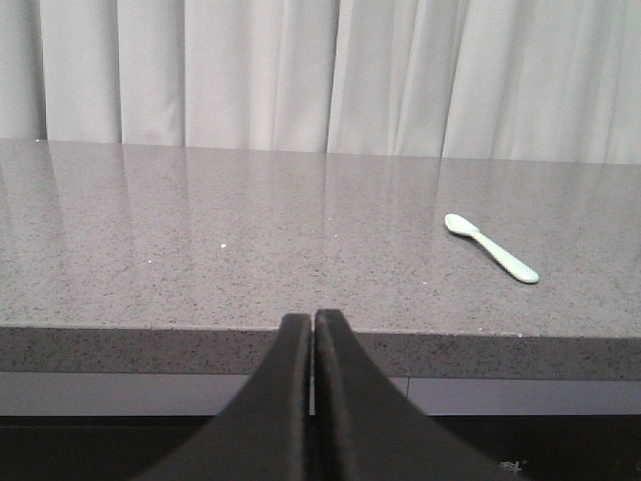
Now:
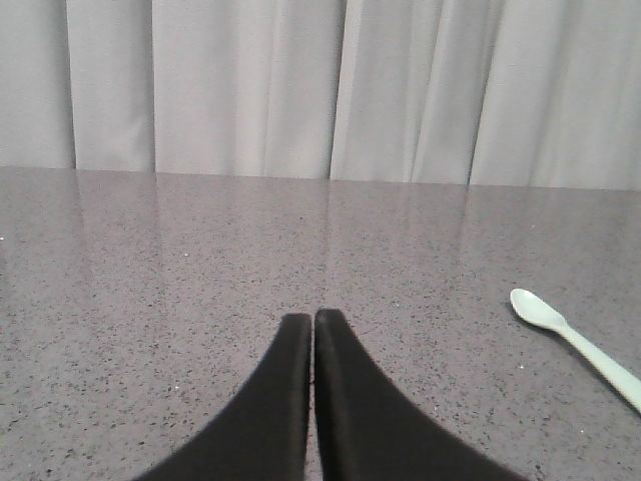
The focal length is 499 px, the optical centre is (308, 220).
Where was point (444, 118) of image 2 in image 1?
[419, 103]
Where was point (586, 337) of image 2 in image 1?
[493, 242]
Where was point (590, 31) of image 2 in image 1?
[540, 31]
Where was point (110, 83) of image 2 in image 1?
[150, 75]
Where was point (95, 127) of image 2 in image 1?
[138, 110]
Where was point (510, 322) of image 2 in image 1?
[443, 234]
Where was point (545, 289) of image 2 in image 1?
[475, 219]
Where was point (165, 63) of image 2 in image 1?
[194, 58]
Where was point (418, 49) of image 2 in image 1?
[397, 46]
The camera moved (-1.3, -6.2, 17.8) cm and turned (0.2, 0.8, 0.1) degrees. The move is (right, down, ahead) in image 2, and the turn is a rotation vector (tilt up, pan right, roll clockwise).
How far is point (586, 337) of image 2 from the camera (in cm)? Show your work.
Match in image 1: (493, 242)
Lens distortion: small
With the camera's turn undone = (493, 242) rotated by (-0.2, -0.8, -0.1) degrees = (485, 243)
Disparity in x = 485 − 586 = -101 px
Pixels from centre = 485 − 308 = 177 px
Depth = (focal length × move right − pixels from centre × move ahead) / disparity = (499 × (-1.3) − 177 × 17.8) / (-101) = (-648.7 − 3150.6) / (-101) = -3799.3 / (-101) = 37.6 cm
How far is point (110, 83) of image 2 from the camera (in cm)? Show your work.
Match in image 1: (150, 75)
Lens distortion: small
With the camera's turn undone = (150, 75) rotated by (-0.2, -0.8, -0.1) degrees = (142, 77)
Disparity in x = 142 − 110 = 32 px
Pixels from centre = 142 − 308 = -166 px
Depth = (focal length × move right − pixels from centre × move ahead) / disparity = (499 × (-1.3) − (-166) × 17.8) / 32 = (-648.7 − (-2954.8)) / 32 = 2306.1 / 32 = 72.1 cm
